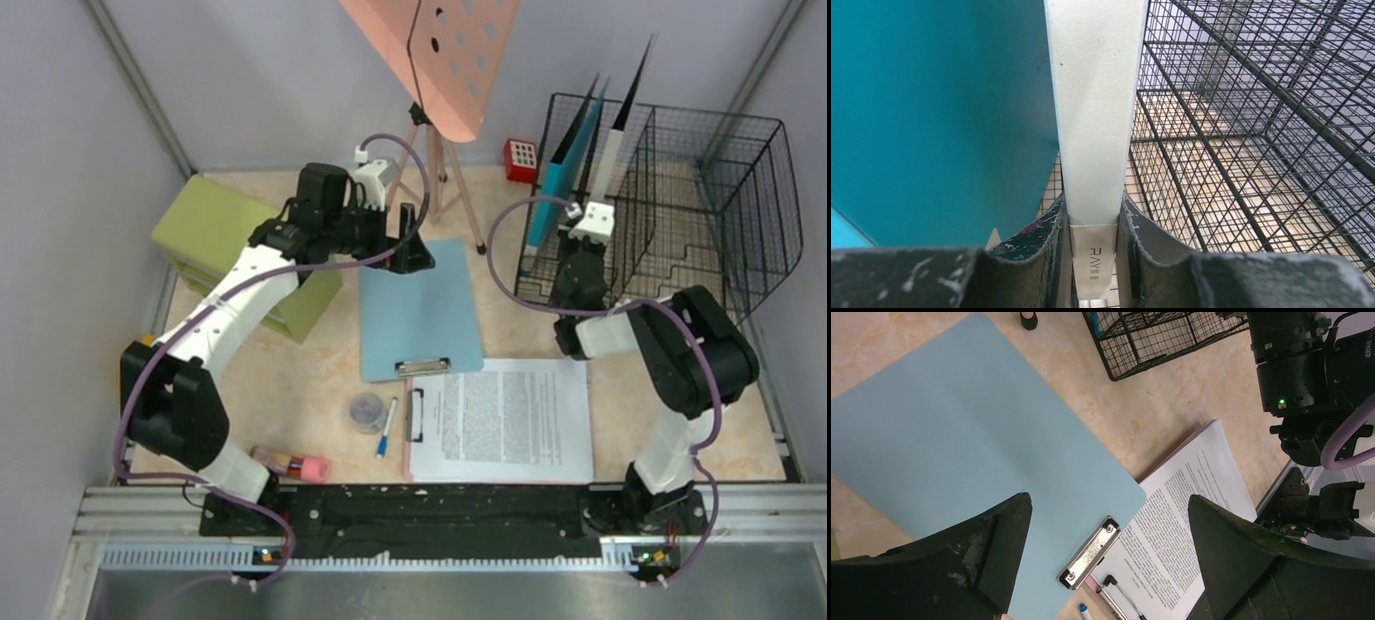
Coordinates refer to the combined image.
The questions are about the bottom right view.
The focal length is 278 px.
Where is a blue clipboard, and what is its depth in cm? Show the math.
Pixel: (959, 434)
Opposite edges: (879, 373), (1088, 537)
Span in pixels = √((1088 - 879)² + (537 - 373)²) = 266 px
Actual span ≈ 27.9 cm
Distance from the camera = focal length · actual span / span in pixels = 278 · 27.9 / 266 = 29.2 cm
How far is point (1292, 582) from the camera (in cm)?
6.4
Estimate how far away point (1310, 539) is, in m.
0.597
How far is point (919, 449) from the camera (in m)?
0.280
